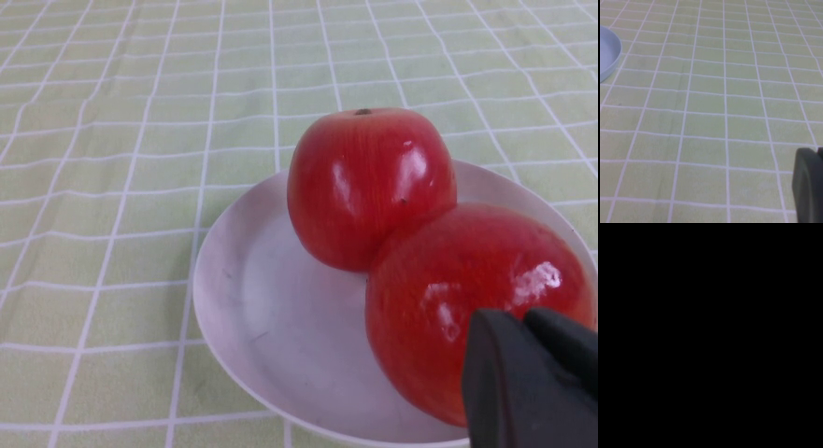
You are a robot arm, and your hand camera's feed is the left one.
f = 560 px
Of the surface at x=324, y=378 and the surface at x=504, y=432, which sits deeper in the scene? The surface at x=324, y=378 is further.
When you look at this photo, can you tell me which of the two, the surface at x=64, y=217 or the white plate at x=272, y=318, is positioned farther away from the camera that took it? The surface at x=64, y=217 lies farther out.
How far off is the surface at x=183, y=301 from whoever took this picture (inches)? I'd say 11.3 inches.
